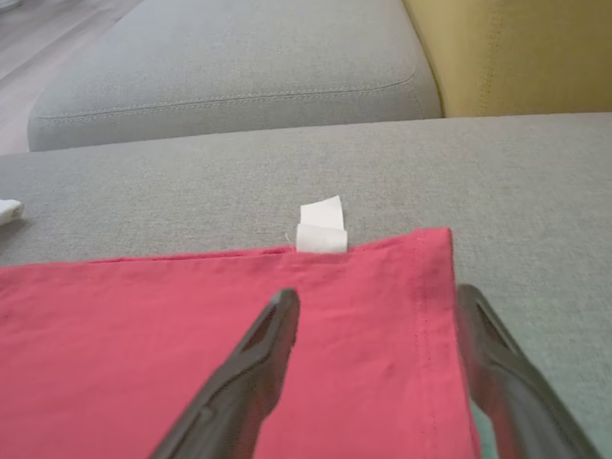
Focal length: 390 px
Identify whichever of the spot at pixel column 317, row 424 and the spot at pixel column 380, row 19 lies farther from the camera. spot at pixel column 380, row 19
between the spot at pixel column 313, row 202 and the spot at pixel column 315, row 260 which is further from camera spot at pixel column 313, row 202
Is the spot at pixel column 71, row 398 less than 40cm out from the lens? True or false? true
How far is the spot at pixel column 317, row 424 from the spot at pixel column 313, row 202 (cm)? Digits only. 14
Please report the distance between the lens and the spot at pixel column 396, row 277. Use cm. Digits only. 19
